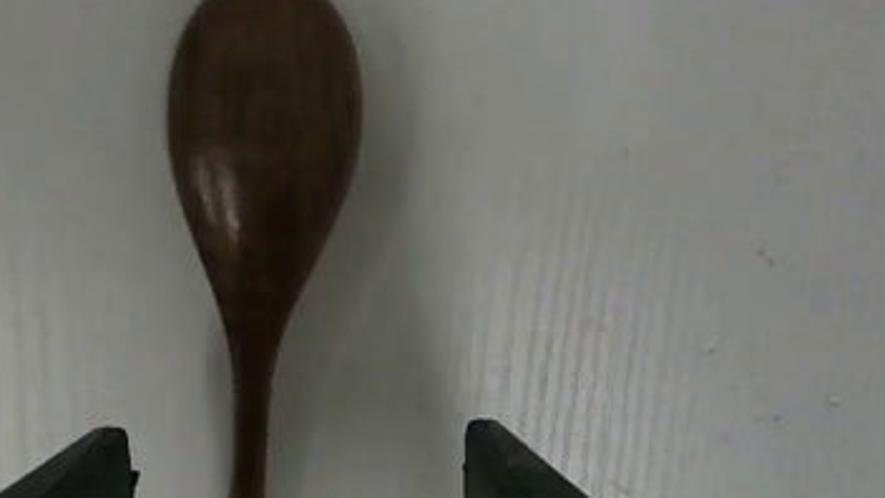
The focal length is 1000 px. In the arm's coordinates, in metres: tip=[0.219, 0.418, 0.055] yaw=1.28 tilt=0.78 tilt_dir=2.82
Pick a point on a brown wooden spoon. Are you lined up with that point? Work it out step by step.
Brown wooden spoon: pixel (262, 74)
Where the gripper would land if lowered straight down: (297, 411)
Offset right in the picture ≈ -0.005 m
Offset up in the picture ≈ 0.057 m
Picture right, in the arm's axes = (cos(yaw), sin(yaw)) = (cos(1.28), sin(1.28)) = (0.287, 0.958)
Picture up, in the arm's axes = (-sin(yaw), cos(yaw)) = (-0.958, 0.287)
Move = offset right × picture right + offset up × picture up = -0.005 × (0.287, 0.958) + 0.057 × (-0.958, 0.287) = (-0.056, 0.012) m
Target = tip + move = (0.219, 0.418) + (-0.056, 0.012) = (0.163, 0.430) m
Distance to move = √((-0.056)² + 0.012²) = 0.057 m
Lined up (within 0.02 m)? 0.057 ≥ 0.02, so no
